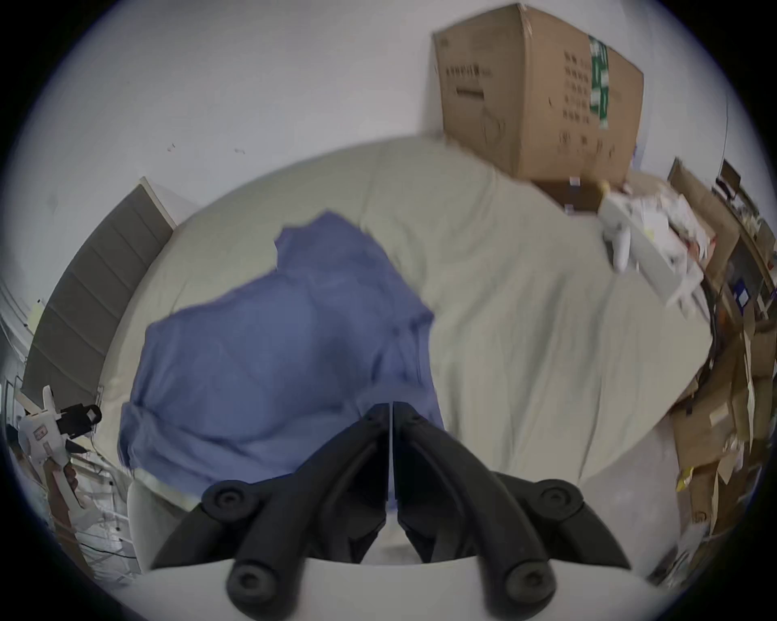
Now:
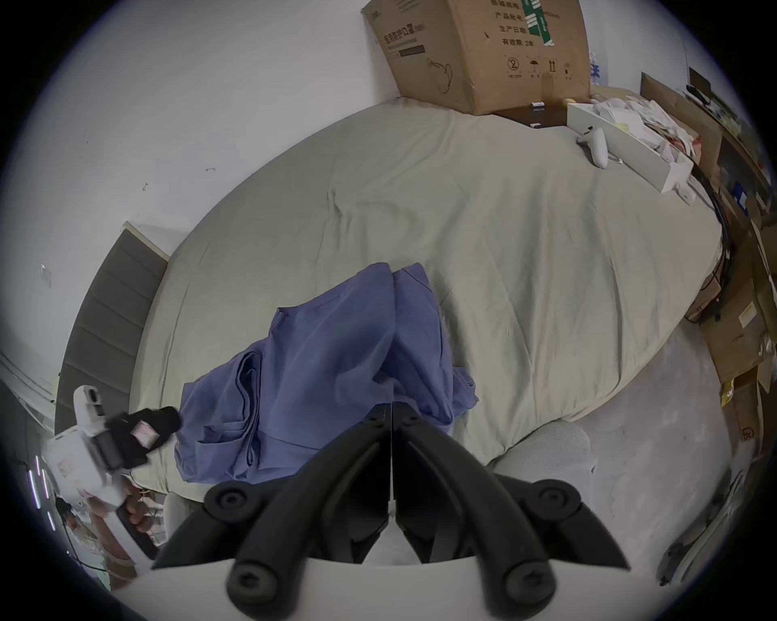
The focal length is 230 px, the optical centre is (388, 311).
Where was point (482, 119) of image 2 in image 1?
[521, 187]
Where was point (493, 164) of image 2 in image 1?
[523, 248]
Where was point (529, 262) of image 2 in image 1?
[534, 367]
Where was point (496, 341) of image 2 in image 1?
[489, 433]
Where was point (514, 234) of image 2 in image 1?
[528, 335]
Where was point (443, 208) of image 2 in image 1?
[469, 289]
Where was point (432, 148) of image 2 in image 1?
[468, 211]
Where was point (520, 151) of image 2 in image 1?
[550, 239]
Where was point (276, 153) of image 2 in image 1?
[307, 153]
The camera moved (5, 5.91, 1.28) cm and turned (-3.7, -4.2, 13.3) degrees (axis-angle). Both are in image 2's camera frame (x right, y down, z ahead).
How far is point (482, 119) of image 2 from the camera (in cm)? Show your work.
Same point in image 1: (521, 187)
Lens distortion: too large to triangulate
Depth by eye ≈ 39.5 cm
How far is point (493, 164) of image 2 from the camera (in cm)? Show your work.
Same point in image 1: (523, 248)
Lens distortion: too large to triangulate
Depth by eye ≈ 29.8 cm
